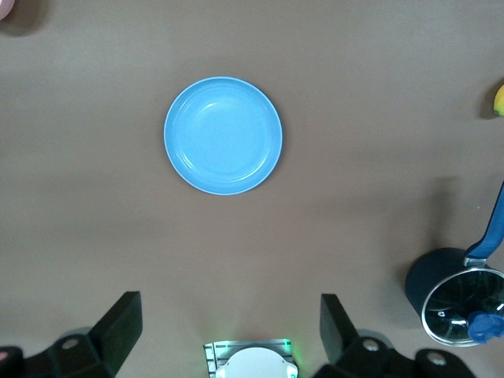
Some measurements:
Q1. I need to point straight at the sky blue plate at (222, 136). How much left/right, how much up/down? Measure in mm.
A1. 40 millimetres to the left, then 109 millimetres up.

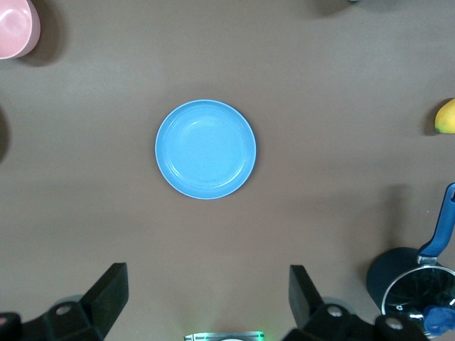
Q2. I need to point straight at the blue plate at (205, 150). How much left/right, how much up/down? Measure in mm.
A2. 33 millimetres to the left, then 57 millimetres up.

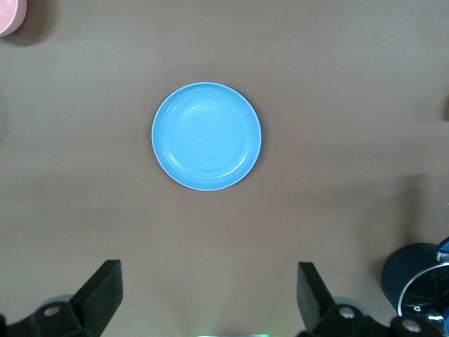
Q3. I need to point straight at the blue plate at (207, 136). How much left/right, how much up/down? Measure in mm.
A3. 31 millimetres to the left, then 58 millimetres up.

